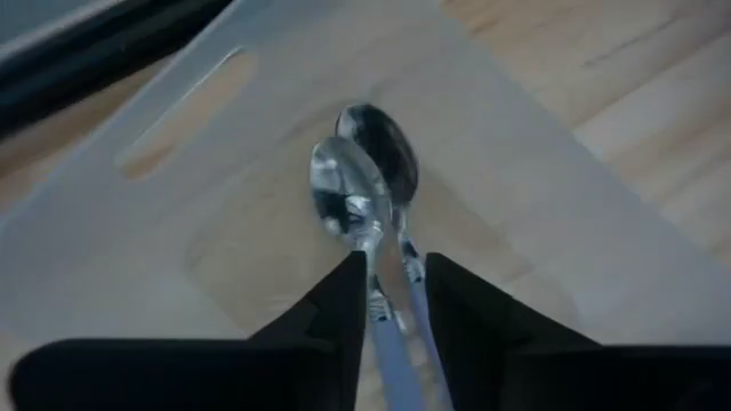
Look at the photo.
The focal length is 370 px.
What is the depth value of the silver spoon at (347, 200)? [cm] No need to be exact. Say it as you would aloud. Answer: Fourteen centimetres.
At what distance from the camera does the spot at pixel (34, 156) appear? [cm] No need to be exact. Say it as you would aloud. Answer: Sixteen centimetres.
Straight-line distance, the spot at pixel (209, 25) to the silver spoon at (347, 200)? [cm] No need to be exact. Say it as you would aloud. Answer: Ten centimetres.
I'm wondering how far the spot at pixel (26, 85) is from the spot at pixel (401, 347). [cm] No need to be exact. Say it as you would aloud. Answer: Nineteen centimetres.
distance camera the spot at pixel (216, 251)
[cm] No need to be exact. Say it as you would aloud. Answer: Sixteen centimetres.
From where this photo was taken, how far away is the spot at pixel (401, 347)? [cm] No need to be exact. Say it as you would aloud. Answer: Sixteen centimetres.
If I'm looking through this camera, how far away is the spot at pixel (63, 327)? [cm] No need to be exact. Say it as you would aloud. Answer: Fifteen centimetres.
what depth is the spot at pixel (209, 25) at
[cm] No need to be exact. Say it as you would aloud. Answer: Sixteen centimetres.
